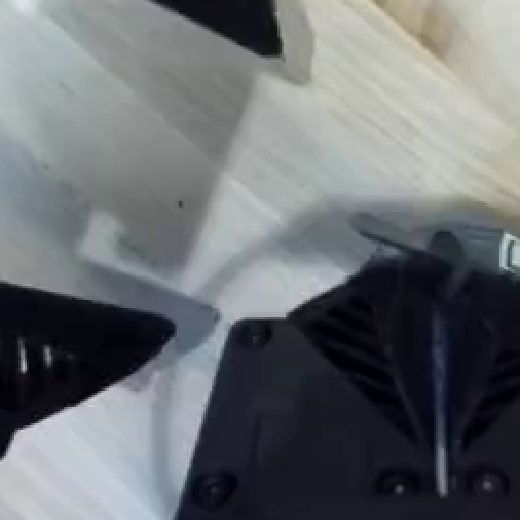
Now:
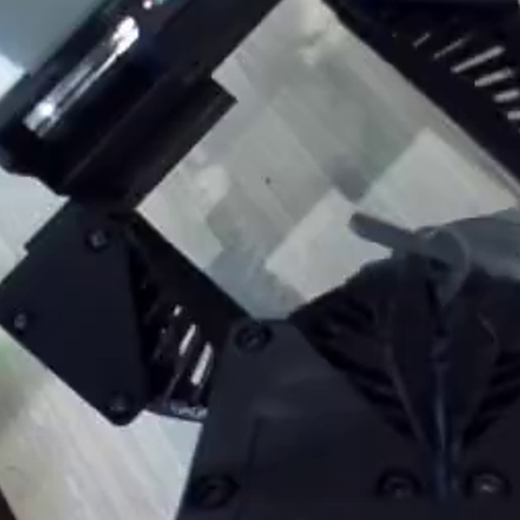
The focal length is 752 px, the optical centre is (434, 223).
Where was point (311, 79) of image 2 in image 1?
[204, 81]
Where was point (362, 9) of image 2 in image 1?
moved
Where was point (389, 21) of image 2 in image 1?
moved
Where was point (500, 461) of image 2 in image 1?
on the gripper
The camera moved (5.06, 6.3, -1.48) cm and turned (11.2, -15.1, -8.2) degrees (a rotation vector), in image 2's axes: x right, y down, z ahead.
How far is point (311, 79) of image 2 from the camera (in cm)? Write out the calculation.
In image 1: (204, 81)
Lens distortion: small
Corrected for the turn = (204, 81) rotated by (-11.2, 15.1, 8.2) degrees = (422, 217)
Parallax in y = 217 - 79 = 138 px
Pixels from centre = 217 - 223 = -6 px
Depth = (focal length · move down - pixels from centre · move ahead) / parallax = (752 · 6.3 - (-6) · (-1.48)) / 138 = (4737.6 - 8.88) / 138 = 4728.72 / 138 = 34.3 cm
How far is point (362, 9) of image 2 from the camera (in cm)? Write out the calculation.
In image 1: it moved, so can't triangulate
Depth ≈ 21.5 cm
